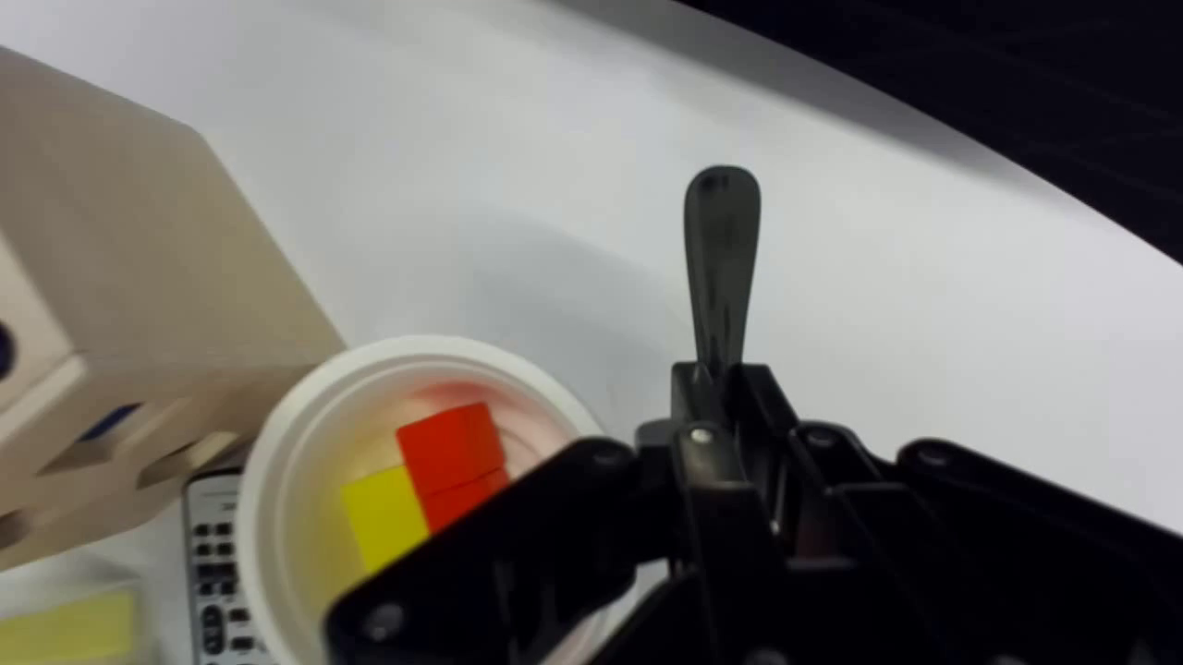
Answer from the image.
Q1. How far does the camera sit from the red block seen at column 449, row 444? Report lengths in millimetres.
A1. 274 mm

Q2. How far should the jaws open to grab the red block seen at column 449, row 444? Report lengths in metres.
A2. 0.039 m

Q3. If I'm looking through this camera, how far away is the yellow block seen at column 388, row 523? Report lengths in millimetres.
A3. 271 mm

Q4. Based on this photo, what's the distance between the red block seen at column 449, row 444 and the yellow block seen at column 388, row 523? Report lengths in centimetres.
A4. 3.9 cm

